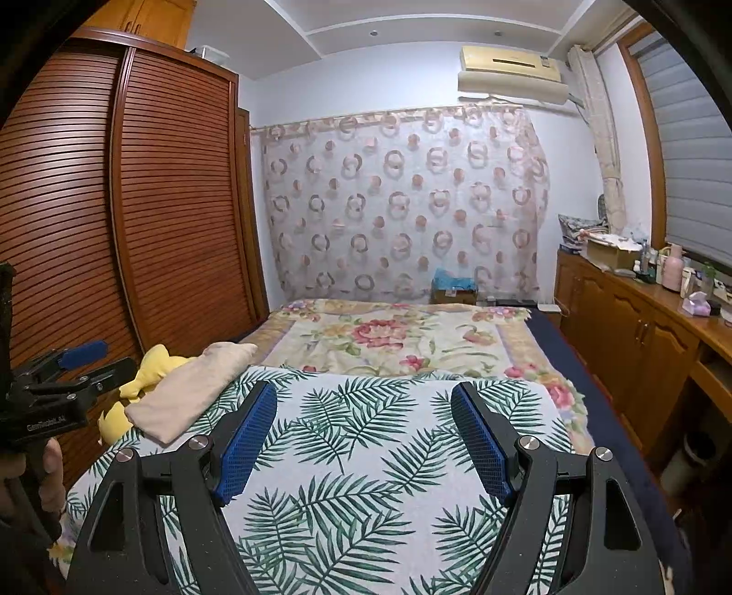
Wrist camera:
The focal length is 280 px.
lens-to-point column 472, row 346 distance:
4ft
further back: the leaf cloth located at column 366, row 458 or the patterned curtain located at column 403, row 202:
the patterned curtain
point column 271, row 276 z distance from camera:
8ft
